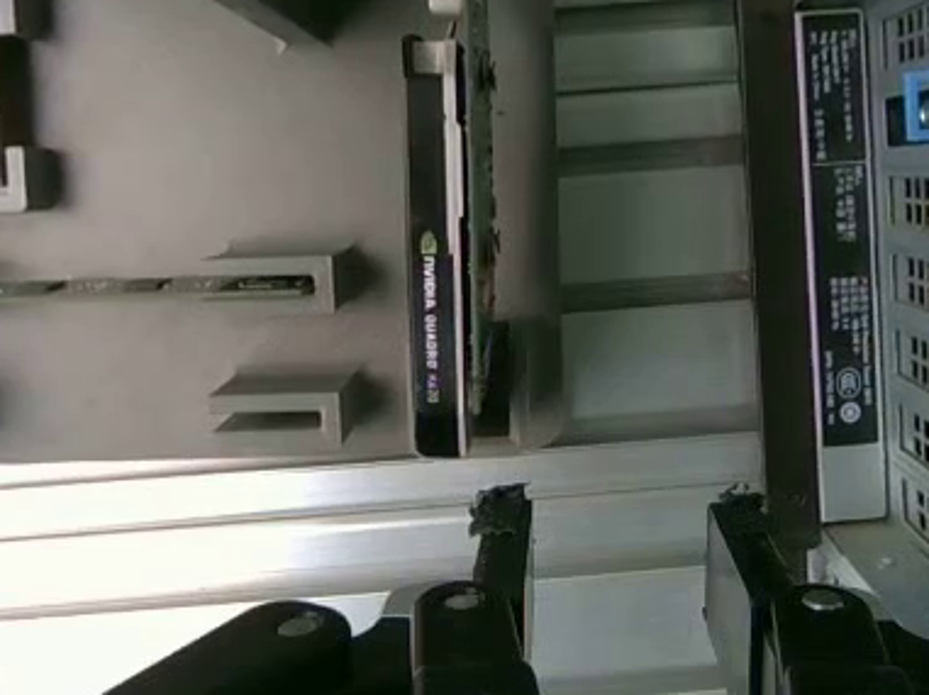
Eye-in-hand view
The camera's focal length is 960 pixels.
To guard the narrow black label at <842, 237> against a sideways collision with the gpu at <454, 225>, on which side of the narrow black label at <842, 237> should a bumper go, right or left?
left
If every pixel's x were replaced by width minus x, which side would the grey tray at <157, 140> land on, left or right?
right
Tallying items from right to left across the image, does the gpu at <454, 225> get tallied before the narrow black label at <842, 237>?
no
